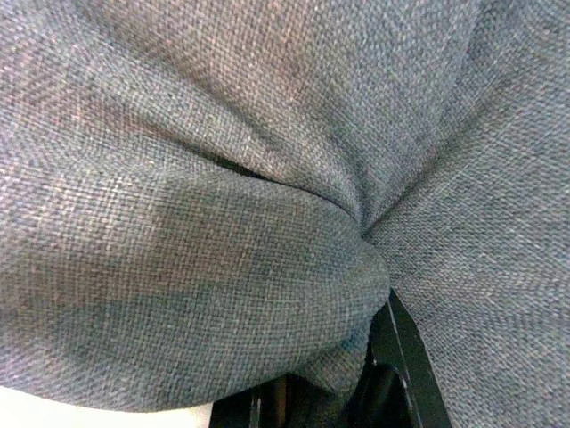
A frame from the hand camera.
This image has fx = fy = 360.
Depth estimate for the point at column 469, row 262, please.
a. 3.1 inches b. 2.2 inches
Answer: a
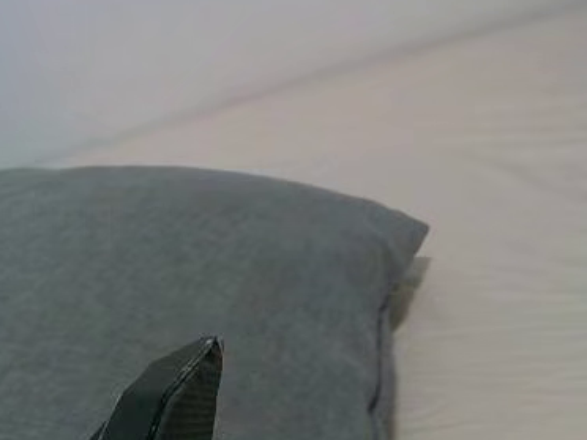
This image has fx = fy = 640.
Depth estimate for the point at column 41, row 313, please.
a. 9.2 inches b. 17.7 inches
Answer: a
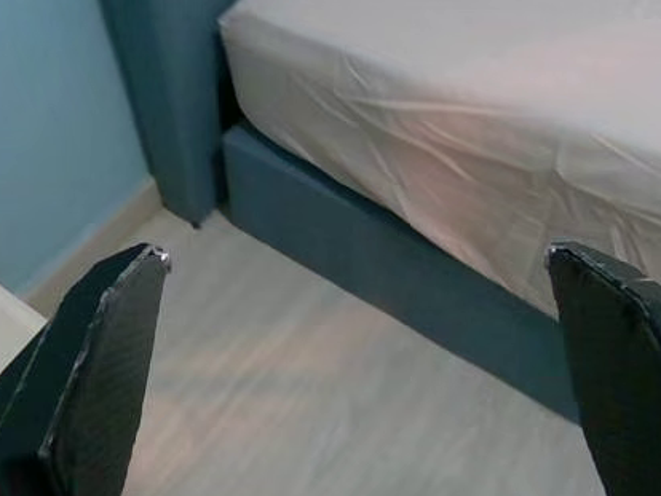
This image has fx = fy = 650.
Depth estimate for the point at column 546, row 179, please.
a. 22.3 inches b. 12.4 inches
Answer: a
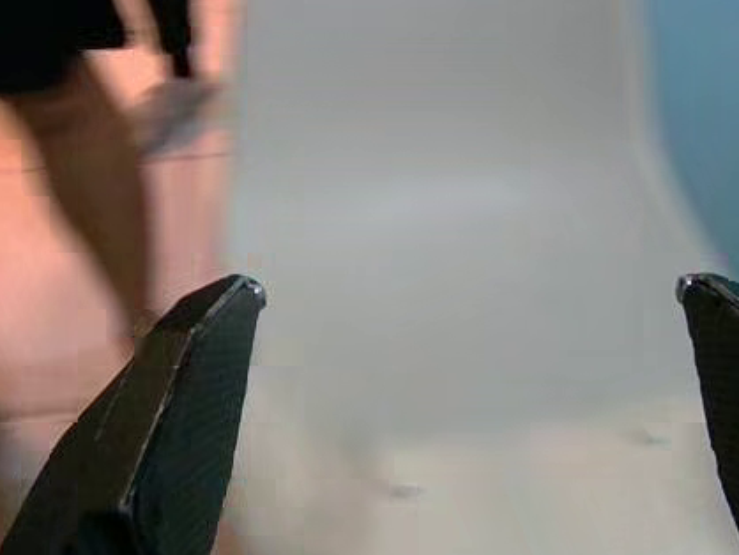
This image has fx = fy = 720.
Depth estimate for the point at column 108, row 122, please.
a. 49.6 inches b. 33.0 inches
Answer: b
